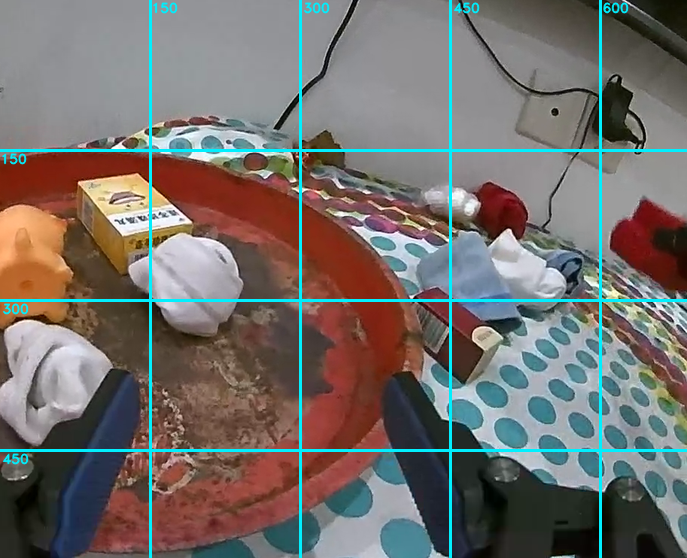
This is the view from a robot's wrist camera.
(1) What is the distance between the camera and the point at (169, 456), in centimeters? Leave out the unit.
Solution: 17.8
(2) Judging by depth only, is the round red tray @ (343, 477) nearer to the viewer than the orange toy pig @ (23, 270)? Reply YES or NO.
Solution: YES
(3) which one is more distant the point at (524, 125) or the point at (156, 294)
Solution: point at (524, 125)
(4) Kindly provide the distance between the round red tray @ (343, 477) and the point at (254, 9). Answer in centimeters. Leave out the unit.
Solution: 52.8
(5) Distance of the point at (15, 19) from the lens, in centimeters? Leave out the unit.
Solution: 47.3
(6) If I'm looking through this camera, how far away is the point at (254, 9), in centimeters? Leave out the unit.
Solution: 48.8
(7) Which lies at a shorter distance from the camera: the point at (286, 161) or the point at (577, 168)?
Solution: point at (286, 161)
